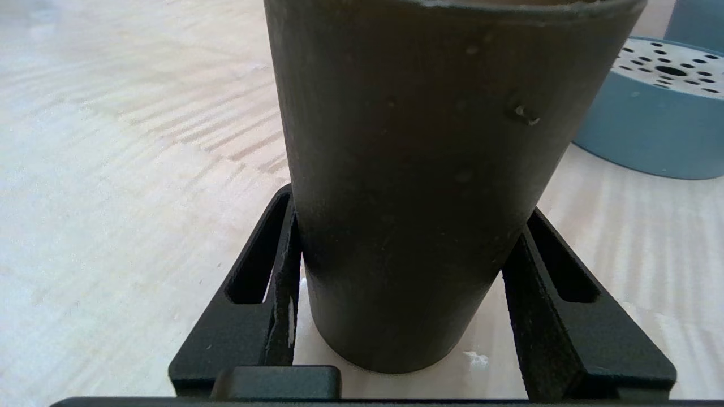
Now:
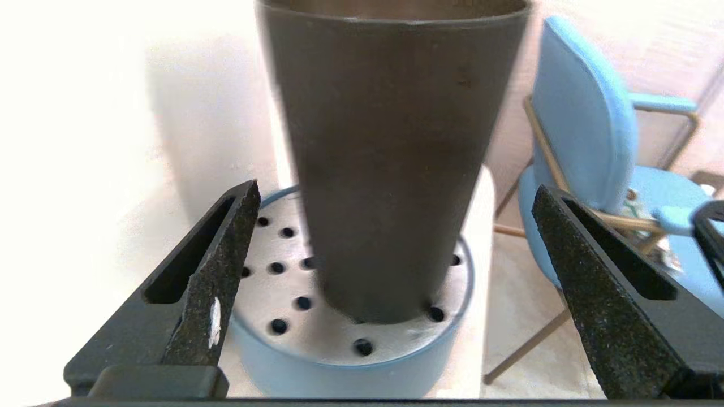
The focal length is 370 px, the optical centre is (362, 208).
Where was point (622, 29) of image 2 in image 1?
out of view
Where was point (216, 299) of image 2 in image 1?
on the gripper
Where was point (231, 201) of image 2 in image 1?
on the gripper
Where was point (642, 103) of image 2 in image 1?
out of view
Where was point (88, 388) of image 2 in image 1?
on the gripper
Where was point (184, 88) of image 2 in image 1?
out of view
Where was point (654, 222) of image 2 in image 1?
out of view
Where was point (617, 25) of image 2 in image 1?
out of view
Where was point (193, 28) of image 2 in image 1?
out of view
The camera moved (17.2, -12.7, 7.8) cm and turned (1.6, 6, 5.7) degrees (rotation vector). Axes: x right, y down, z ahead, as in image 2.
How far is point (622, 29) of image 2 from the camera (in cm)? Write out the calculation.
In image 1: out of view, so can't triangulate
Depth by eye ≈ 92.3 cm
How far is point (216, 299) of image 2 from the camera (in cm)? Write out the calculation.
In image 1: it moves with the camera, so can't triangulate
Depth by eye ≈ 9.0 cm
